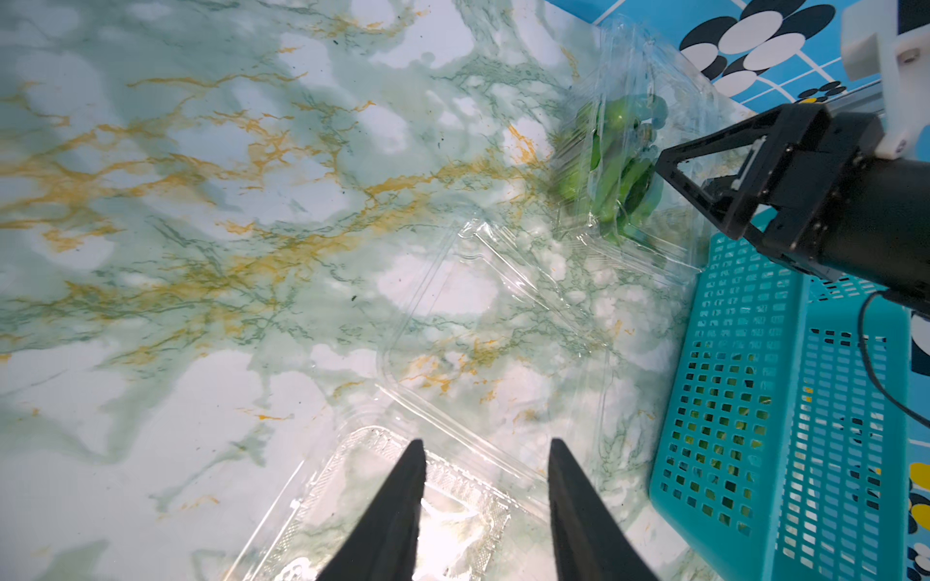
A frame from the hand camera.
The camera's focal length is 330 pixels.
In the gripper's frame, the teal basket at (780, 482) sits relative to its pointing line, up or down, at 0.12 m down.
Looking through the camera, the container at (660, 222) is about 0.34 m away.
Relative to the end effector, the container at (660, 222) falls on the right.
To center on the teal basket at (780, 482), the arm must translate right.
